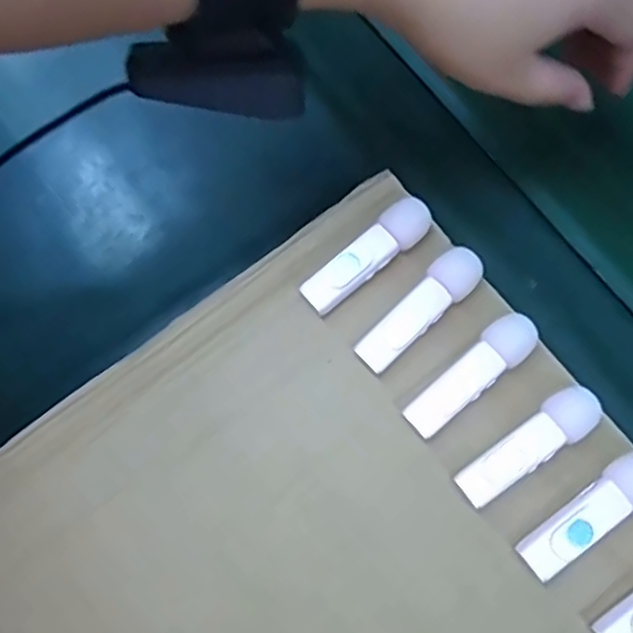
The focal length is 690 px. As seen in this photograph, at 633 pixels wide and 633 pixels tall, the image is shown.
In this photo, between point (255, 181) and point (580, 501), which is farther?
point (255, 181)

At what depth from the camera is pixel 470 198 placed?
0.367 m

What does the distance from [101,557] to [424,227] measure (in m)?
0.193

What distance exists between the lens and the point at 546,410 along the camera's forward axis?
0.274 m

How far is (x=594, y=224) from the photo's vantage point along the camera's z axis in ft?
1.223

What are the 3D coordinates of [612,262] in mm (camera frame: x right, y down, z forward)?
(157, -29, 364)

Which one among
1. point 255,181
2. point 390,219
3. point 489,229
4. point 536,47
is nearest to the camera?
point 536,47

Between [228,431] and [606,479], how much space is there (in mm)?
155

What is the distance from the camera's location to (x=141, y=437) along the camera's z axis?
0.294 metres

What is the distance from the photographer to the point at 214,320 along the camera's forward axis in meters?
0.306

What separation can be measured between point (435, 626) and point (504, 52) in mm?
222

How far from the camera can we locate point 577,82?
0.963 ft

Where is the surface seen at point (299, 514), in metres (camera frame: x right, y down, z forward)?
(-0.007, 0.082, 0.284)

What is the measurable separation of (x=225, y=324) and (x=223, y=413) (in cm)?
4.0

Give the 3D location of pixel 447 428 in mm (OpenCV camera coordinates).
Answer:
(54, 47, 285)

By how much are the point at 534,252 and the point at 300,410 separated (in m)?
0.155

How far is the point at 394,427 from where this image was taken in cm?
29.0

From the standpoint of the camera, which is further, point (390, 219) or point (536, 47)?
point (390, 219)

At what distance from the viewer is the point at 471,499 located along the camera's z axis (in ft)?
0.890

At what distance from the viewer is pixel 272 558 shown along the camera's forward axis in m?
0.277

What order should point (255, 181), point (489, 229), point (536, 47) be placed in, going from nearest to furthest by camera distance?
point (536, 47)
point (489, 229)
point (255, 181)

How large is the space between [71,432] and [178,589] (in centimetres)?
8.0
